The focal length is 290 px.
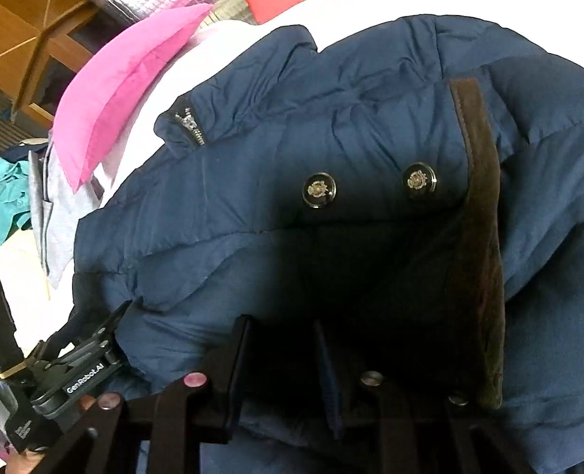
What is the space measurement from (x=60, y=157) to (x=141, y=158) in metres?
0.176

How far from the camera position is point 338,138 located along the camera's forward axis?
11.4cm

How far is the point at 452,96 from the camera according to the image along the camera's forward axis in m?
0.092

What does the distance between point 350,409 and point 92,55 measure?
1024mm

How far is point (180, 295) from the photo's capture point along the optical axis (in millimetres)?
138

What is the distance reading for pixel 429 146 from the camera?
0.094 metres

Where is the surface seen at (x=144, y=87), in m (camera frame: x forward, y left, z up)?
(0.415, 0.259, 0.271)

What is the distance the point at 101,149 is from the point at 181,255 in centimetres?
43.8

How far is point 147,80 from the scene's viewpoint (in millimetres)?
407

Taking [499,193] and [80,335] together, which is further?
[80,335]

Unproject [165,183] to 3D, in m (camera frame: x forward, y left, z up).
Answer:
(0.178, 0.085, 0.037)

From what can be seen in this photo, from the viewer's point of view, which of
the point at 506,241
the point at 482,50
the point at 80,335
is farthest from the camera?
the point at 80,335

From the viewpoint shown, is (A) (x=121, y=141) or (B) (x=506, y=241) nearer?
(B) (x=506, y=241)

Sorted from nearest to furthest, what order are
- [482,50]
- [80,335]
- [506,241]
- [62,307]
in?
[506,241], [482,50], [80,335], [62,307]

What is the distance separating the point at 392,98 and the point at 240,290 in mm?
107

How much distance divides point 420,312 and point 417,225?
30 mm

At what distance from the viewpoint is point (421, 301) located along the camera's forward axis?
8.8cm

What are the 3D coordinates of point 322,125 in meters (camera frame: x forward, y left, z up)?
(0.121, -0.014, 0.050)

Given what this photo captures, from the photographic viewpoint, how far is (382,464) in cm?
4.4

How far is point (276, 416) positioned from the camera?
10.6cm

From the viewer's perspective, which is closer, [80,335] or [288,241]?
[288,241]

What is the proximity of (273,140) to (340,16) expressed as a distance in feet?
0.955

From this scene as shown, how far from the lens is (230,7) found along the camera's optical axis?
26.01 inches
